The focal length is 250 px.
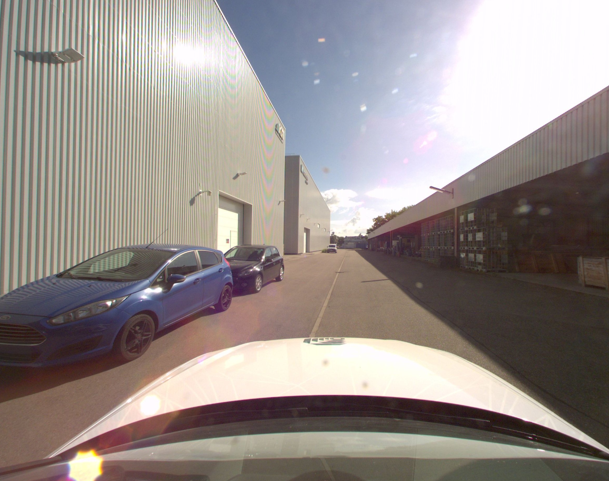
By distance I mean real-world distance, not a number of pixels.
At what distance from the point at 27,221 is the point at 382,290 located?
9.45 meters

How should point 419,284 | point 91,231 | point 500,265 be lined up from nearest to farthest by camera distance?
point 91,231 → point 419,284 → point 500,265

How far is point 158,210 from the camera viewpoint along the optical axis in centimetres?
1028

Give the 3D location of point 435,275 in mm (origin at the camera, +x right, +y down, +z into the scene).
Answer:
(6411, 1660, 11936)

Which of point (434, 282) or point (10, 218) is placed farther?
point (434, 282)

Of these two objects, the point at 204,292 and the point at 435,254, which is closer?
the point at 204,292

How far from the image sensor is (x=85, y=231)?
7564 millimetres

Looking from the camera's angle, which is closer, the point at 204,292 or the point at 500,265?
the point at 204,292

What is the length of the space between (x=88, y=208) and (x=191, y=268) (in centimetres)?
514

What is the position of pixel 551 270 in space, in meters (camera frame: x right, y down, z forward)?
(12.30, 1.47, 11.80)

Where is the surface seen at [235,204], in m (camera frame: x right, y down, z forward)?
(-4.83, -2.54, 18.41)

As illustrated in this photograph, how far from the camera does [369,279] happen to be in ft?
36.6

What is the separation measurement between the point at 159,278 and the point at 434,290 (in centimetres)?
760

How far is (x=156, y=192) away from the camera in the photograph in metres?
10.1

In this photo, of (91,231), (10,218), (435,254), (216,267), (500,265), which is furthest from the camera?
(435,254)

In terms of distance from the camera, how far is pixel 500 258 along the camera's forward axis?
1230 cm

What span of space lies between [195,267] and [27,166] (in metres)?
4.93

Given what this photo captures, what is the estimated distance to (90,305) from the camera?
3103 millimetres

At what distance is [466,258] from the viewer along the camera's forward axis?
47.2ft

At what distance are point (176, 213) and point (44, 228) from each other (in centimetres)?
483

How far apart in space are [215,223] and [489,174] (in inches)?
571

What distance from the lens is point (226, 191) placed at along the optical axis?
15662 mm

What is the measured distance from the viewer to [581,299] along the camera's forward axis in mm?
6206
